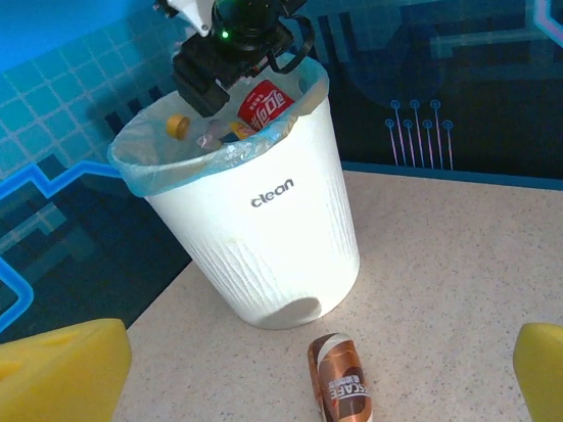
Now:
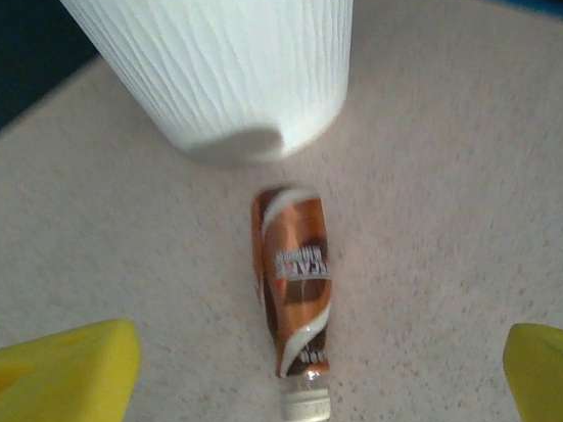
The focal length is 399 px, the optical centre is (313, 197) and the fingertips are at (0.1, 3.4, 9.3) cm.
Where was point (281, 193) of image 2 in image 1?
[325, 341]
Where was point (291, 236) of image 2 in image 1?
[336, 368]
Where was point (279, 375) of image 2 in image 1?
out of view
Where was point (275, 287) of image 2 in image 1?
[331, 407]
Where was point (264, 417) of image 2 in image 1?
out of view
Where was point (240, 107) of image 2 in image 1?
[291, 289]
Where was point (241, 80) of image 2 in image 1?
[290, 272]
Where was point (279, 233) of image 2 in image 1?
[328, 368]
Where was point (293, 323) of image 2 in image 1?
out of view
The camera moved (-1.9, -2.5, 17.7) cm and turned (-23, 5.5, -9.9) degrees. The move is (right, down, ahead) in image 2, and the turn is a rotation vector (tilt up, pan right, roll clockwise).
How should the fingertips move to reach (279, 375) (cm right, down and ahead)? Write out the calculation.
Same point in image 1: out of view, so can't triangulate
Estimated depth ~ 26.6 cm
Right of the camera = (x - centre x) * depth / focal length = (279 - 313) * 26.6 / 399 = -2.3 cm
Down from the camera = (y - centre y) * depth / focal length = (375 - 197) * 26.6 / 399 = 11.9 cm
From the fingertips = (right, down, depth) - fingertips = (-2.3, 11.9, 26.6) - (0.1, 3.4, 9.3) = (-2.4, 8.5, 17.3) cm
Between the fingers? no
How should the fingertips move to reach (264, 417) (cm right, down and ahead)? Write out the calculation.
Same point in image 1: out of view, so can't triangulate
Estimated depth ~ 28.0 cm
Right of the camera ~ -3.5 cm
Down from the camera ~ 15.6 cm
From the fingertips = (right, down, depth) - fingertips = (-3.5, 15.6, 28.0) - (0.1, 3.4, 9.3) = (-3.6, 12.2, 18.7) cm
Between the fingers? no
